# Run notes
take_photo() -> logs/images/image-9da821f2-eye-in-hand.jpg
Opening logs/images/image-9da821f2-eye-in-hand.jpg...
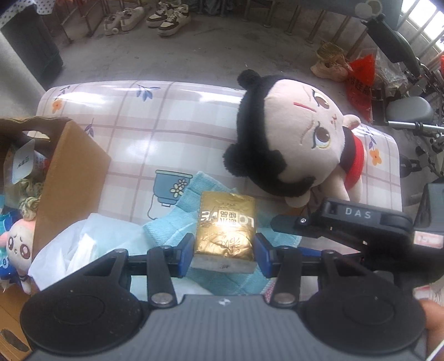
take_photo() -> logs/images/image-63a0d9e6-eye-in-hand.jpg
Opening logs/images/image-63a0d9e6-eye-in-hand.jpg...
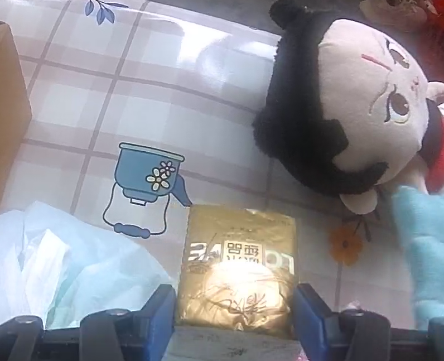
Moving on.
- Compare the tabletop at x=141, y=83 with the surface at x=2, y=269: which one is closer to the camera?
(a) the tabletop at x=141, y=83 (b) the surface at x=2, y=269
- (b)
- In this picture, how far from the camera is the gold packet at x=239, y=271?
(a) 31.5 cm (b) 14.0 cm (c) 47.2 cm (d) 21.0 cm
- (b)
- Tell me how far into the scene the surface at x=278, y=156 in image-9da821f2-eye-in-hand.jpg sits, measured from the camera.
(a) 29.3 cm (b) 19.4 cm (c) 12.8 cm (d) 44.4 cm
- (b)
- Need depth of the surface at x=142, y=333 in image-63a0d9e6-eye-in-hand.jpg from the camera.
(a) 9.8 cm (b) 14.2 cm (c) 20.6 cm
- (a)
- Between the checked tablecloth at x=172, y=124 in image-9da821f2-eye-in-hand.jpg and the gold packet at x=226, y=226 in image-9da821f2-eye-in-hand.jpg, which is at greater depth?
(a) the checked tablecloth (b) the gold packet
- (a)
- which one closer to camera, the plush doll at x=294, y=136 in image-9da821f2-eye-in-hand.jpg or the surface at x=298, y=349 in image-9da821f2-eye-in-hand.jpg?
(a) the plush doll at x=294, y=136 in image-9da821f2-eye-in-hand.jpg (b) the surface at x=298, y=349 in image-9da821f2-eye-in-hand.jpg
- (b)
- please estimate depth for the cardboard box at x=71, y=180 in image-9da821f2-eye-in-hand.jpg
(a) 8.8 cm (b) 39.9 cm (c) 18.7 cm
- (c)
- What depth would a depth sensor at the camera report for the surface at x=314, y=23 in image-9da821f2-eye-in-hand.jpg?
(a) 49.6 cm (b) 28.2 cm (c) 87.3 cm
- (c)
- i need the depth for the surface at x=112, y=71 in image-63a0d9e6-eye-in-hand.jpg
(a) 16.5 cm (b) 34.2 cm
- (b)
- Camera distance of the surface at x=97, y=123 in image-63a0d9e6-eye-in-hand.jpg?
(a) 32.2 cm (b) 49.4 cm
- (a)
